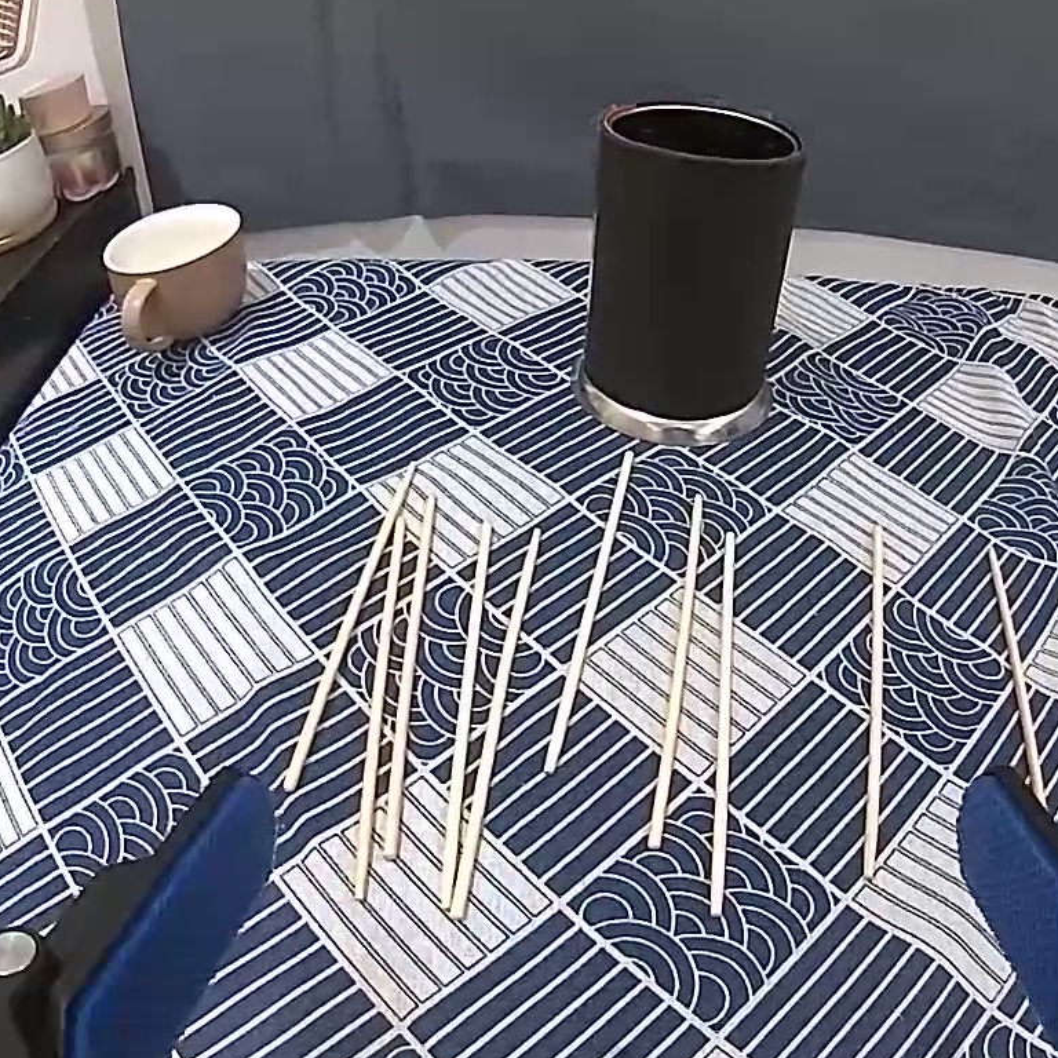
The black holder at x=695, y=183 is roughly 9.9 cm across.
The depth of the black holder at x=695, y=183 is 36.9 cm.
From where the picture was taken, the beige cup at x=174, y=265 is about 46.3 cm away.
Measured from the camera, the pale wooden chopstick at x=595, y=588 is 38.7 cm away.
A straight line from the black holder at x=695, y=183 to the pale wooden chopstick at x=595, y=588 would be 19.4 cm long.
